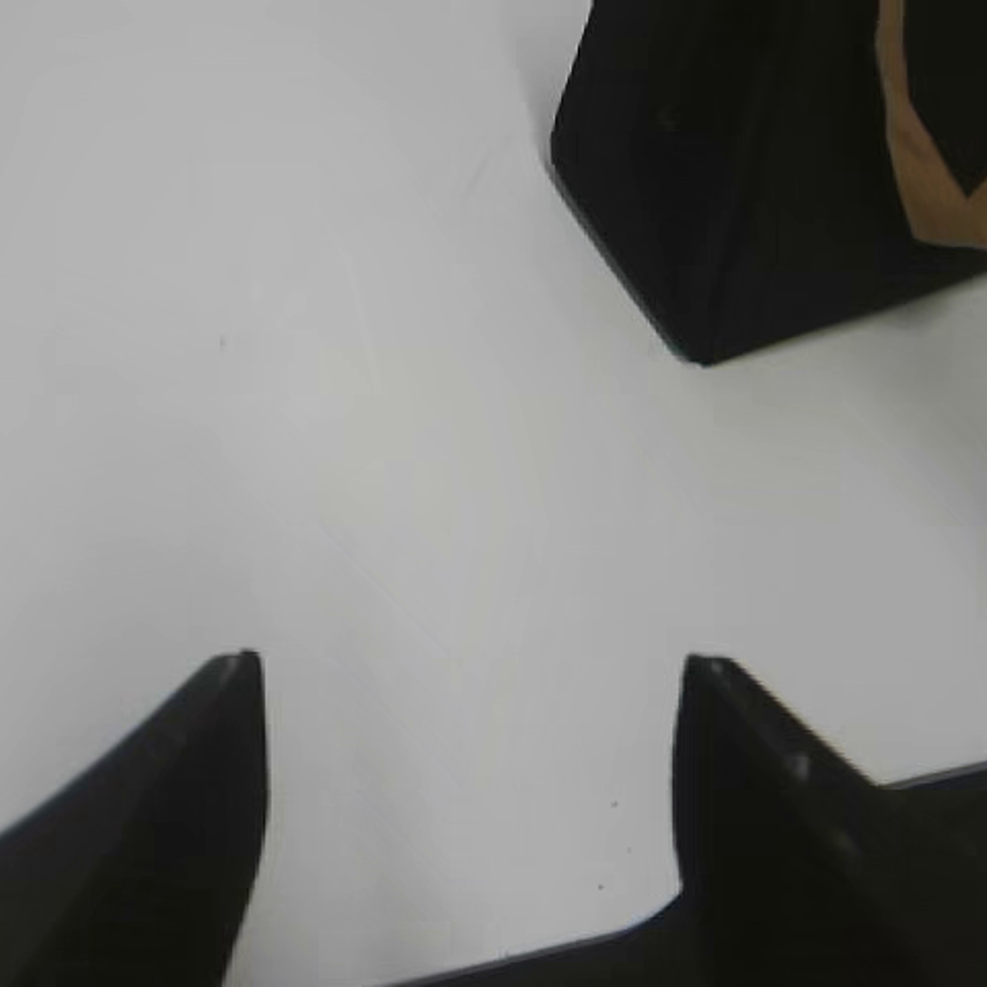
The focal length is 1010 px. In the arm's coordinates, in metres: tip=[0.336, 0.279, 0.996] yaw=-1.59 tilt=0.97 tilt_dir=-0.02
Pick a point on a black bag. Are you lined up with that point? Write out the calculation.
Black bag: pixel (745, 179)
Where the gripper would land, going straight down: below the picture
Error right in the picture ≈ 0.107 m
Error up in the picture ≈ 0.265 m
Picture right, in the arm's axes = (cos(yaw), sin(yaw)) = (cos(-1.59), sin(-1.59)) = (-0.019, -1.000)
Picture up, in the arm's axes = (-sin(yaw), cos(yaw)) = (1.000, -0.019)
Move = error right · picture right + error up · picture up = 0.107 · (-0.019, -1.000) + 0.265 · (1.000, -0.019) = (0.263, -0.112) m
Target = tip + move = (0.336, 0.279) + (0.263, -0.112) = (0.599, 0.167) m
Distance to move = √(0.263² + (-0.112)²) = 0.286 m
Lined up (within 0.02 m)? 0.286 ≥ 0.02, so no
